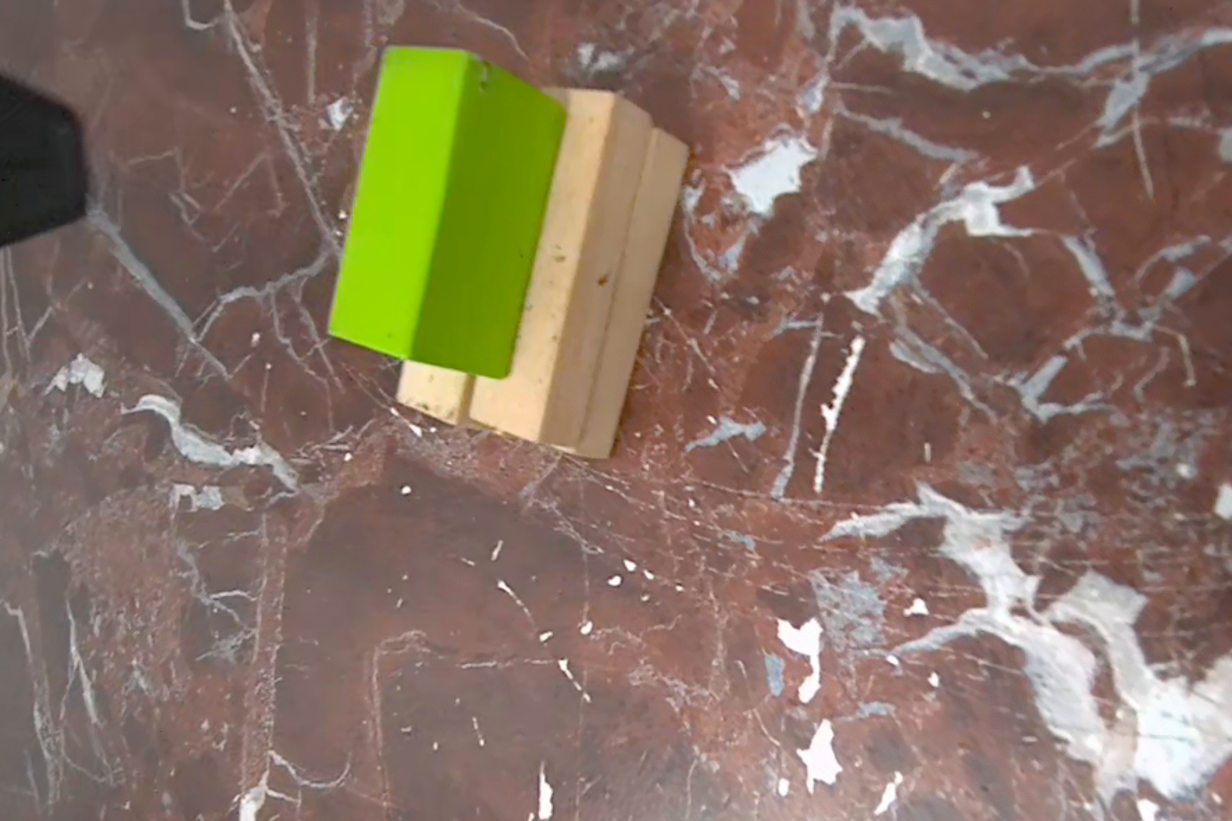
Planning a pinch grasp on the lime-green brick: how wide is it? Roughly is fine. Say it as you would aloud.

Forty millimetres.

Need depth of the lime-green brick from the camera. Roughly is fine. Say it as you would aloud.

One hundred ninety-four millimetres.

